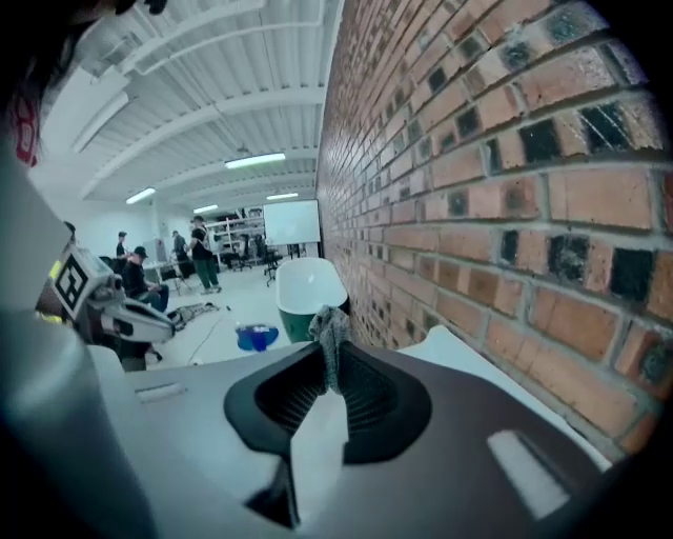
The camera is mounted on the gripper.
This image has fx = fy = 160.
[INFO] nearer item, the small grey cloth at (x=331, y=327) vs pixel (x=384, y=247): small grey cloth at (x=331, y=327)
[INFO] closer one (pixel (x=267, y=308), pixel (x=233, y=172)): pixel (x=267, y=308)
[INFO] depth of pixel (x=280, y=238) (m): 2.92
[INFO] proximity winner pixel (x=291, y=410) vs pixel (x=194, y=292): pixel (x=291, y=410)
[INFO] pixel (x=261, y=178) depth from viewpoint (m): 3.58
[INFO] range pixel (x=280, y=238) to pixel (x=194, y=292) (m): 2.20
